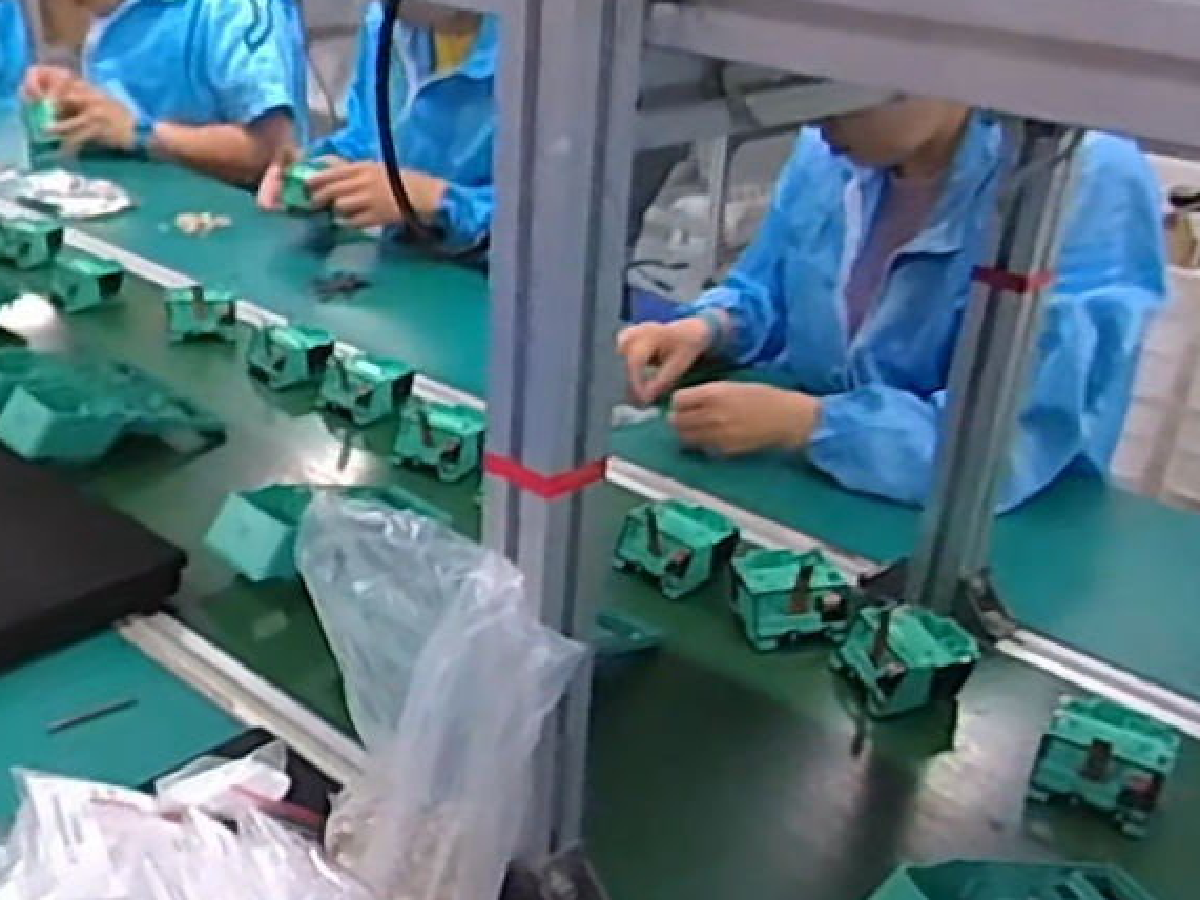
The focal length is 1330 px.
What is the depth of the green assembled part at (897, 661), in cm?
90.6
